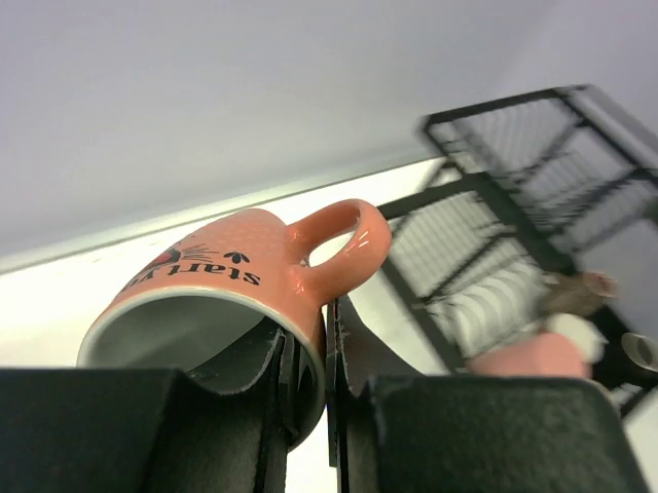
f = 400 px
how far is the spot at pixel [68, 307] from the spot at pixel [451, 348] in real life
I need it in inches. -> About 18.3 inches apart.
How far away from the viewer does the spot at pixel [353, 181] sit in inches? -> 27.6 inches or so.
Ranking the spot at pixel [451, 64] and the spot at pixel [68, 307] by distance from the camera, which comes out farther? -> Probably the spot at pixel [451, 64].
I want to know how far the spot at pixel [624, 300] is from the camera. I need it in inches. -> That's 26.6 inches.
